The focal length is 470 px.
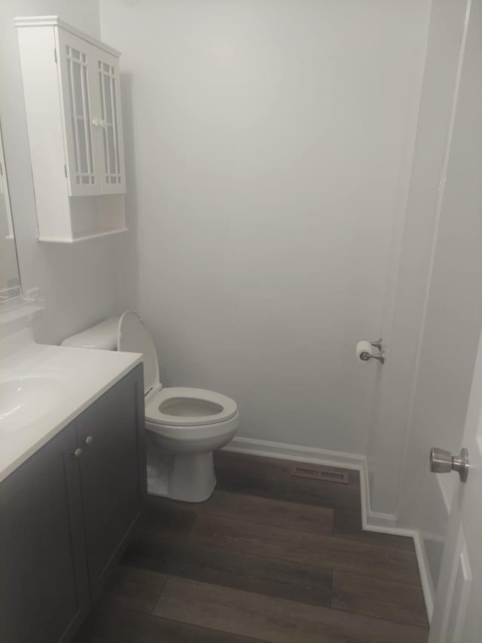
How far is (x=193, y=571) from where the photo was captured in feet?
6.34

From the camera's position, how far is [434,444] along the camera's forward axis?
1.98 meters

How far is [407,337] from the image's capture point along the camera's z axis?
198 centimetres

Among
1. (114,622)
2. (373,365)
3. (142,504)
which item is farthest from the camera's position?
(373,365)

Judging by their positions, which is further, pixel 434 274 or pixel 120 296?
pixel 120 296

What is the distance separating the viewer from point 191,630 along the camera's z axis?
1686mm

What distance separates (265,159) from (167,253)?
71cm

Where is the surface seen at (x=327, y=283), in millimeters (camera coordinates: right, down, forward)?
(436, -194, 2396)

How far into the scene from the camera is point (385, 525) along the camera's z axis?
219 cm

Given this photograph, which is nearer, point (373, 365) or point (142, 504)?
point (142, 504)

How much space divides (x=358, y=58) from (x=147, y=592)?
2392 mm

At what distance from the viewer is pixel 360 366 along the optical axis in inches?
97.6

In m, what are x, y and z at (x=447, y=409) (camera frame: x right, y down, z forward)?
(0.84, 0.36, 1.92)

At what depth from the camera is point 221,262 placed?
2.49m

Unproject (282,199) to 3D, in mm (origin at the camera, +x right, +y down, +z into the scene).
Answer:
(203, -602, 2338)

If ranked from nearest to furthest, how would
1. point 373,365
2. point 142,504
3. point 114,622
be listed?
point 114,622 → point 142,504 → point 373,365

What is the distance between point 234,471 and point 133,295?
1123 millimetres

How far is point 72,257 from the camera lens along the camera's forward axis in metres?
2.19

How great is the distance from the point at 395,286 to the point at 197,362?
118cm

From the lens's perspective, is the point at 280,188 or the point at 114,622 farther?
the point at 280,188

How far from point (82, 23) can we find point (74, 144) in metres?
0.73

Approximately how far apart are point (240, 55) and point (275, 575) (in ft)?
7.50

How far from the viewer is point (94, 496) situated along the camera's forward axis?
158 centimetres
